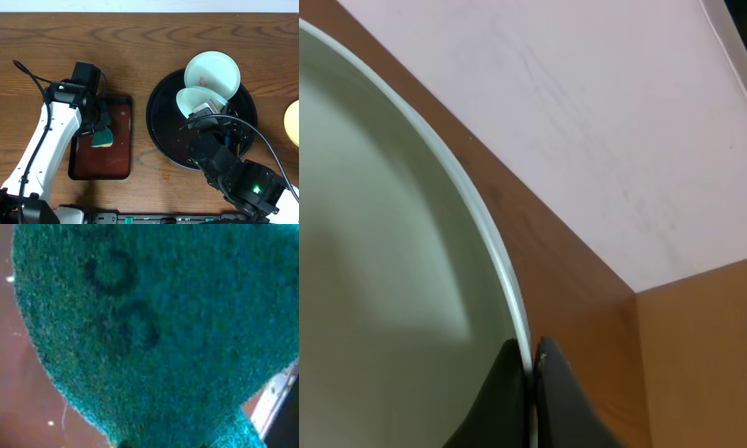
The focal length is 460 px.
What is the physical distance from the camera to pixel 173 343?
0.259ft

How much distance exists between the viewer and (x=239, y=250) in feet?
0.238

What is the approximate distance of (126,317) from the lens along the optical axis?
7.9 centimetres

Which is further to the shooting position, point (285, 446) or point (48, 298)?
point (285, 446)

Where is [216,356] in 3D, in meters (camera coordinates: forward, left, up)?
(0.080, -0.012, -0.004)

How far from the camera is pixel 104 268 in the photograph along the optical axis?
0.077m

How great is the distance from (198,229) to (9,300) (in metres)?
0.153

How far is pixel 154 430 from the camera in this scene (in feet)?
0.279

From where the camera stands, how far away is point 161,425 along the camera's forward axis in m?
0.085

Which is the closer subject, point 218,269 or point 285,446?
point 218,269

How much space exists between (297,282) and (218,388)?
0.023m

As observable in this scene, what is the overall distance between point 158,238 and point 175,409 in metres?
0.031

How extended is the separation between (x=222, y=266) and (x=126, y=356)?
2.3cm

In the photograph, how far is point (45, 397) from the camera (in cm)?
23.0

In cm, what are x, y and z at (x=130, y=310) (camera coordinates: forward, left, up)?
(7.8, 0.3, 0.4)

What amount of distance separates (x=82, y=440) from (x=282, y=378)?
0.107 m

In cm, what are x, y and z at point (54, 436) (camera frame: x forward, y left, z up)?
(24.0, 4.9, -5.1)

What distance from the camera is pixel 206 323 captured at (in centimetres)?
7.7

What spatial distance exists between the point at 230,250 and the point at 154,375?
0.026 m

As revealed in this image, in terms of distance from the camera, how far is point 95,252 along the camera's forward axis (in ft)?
0.252
